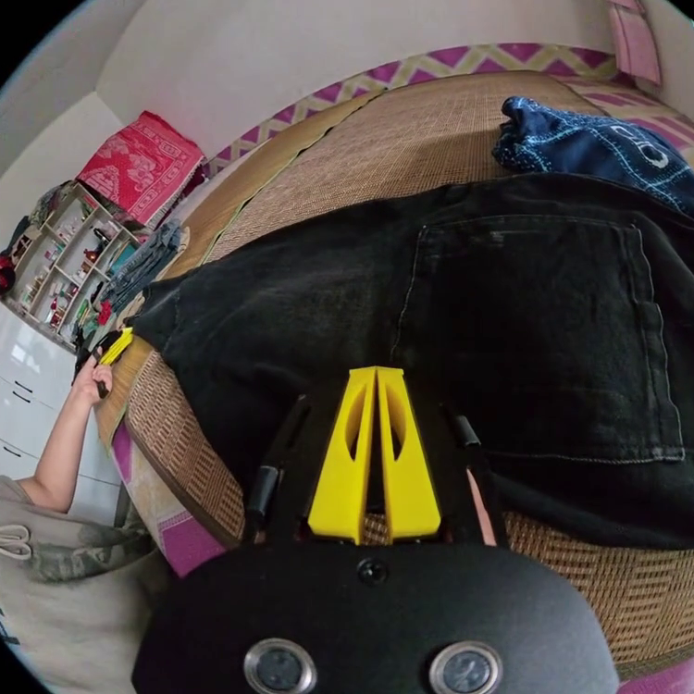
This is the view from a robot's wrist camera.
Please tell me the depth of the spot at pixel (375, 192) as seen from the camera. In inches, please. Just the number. 25.5
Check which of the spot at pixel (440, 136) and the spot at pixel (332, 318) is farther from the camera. spot at pixel (440, 136)
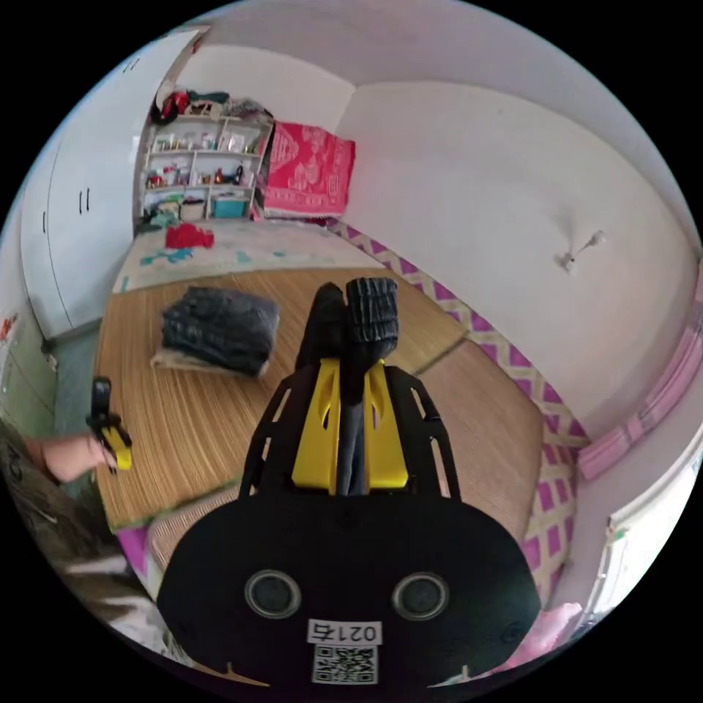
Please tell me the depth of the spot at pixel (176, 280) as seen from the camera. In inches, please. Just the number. 49.9
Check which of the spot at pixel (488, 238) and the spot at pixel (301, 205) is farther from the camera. spot at pixel (301, 205)
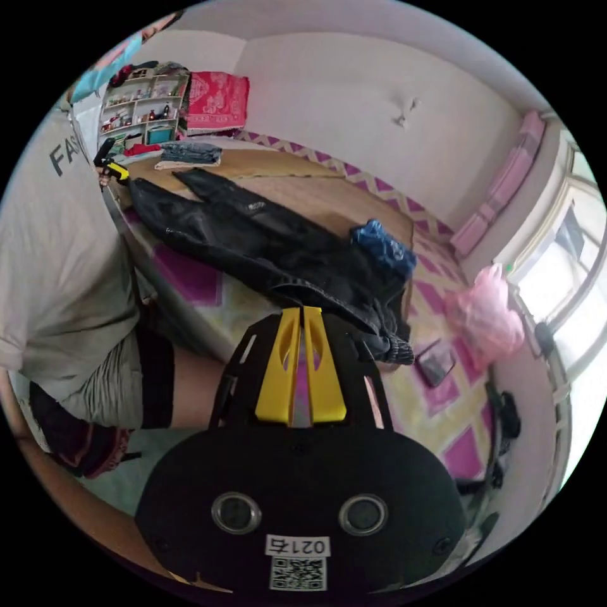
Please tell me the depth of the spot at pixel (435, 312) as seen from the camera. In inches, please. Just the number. 42.1
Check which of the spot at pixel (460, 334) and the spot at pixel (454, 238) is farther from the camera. spot at pixel (454, 238)
